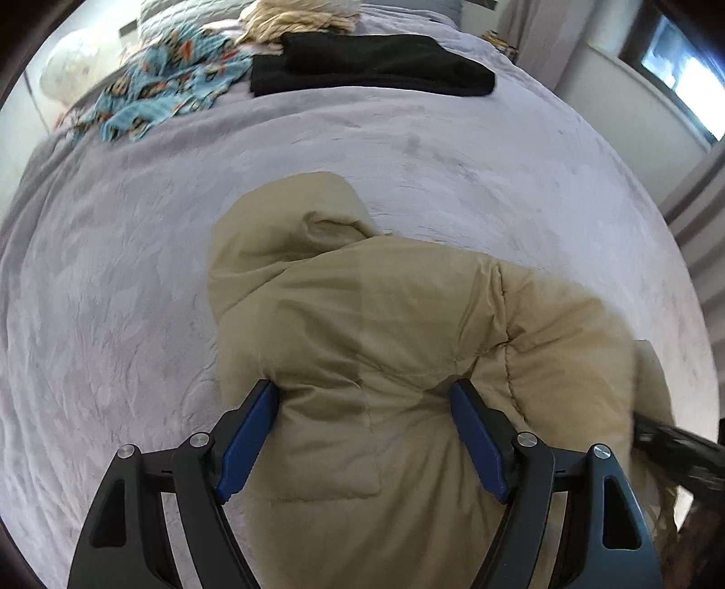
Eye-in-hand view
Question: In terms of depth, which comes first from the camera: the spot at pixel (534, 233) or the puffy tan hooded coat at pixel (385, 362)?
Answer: The puffy tan hooded coat at pixel (385, 362) is the nearer one.

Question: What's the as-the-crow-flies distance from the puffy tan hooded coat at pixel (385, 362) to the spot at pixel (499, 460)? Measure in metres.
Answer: I get 0.070 metres.

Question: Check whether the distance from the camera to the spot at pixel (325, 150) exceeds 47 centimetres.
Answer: Nope

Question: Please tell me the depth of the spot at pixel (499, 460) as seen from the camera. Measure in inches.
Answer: About 2.7 inches from the camera.

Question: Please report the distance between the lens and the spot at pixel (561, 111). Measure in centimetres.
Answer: Close to 48.1 centimetres.

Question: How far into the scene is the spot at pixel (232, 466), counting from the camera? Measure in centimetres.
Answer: Close to 6.8 centimetres.

